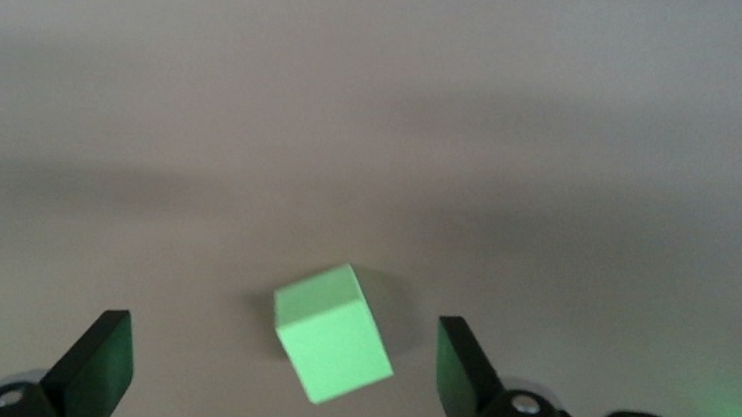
width check, the green block vs 10 centimetres: is it wider
Yes or no? Answer: No
